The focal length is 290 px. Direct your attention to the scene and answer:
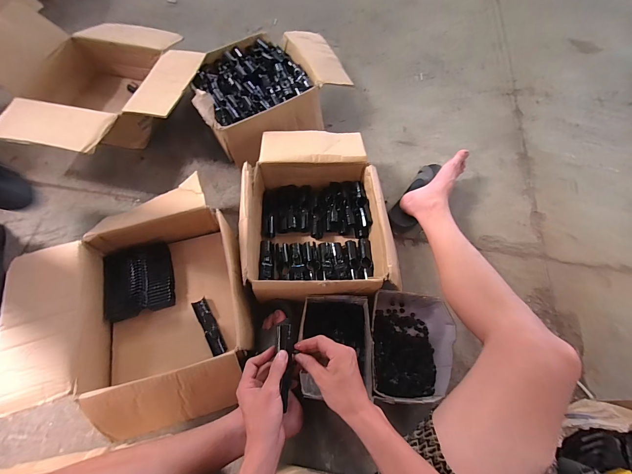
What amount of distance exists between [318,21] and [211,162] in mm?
754

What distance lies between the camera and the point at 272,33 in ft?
3.666

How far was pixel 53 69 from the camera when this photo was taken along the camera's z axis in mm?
867

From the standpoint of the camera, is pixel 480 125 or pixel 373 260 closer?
pixel 373 260

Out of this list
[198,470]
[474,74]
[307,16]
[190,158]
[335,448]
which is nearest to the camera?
[198,470]

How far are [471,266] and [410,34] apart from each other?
978 millimetres

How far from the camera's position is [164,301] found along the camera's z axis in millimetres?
649

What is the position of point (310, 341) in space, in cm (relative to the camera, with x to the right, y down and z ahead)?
(-0.9, 16.7, 47.3)

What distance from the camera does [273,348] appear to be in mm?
490

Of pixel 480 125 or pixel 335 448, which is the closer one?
pixel 335 448

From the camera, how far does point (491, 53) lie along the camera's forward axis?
1.073 meters

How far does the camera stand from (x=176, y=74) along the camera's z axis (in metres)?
0.825

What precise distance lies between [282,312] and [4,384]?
48.1 centimetres

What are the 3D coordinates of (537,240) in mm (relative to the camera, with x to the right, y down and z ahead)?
(590, 8, 784)

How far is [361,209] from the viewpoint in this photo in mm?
742

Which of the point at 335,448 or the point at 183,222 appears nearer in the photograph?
the point at 335,448

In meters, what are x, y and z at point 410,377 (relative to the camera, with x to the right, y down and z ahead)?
(0.196, 0.290, 0.608)

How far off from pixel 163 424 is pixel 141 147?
0.738 m

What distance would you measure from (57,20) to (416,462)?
1761mm

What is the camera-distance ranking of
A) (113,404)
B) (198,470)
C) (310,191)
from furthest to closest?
(310,191) → (113,404) → (198,470)

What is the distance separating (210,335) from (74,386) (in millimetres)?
229

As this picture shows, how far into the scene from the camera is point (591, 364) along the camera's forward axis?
2.166ft

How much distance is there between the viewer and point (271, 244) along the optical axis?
749 mm
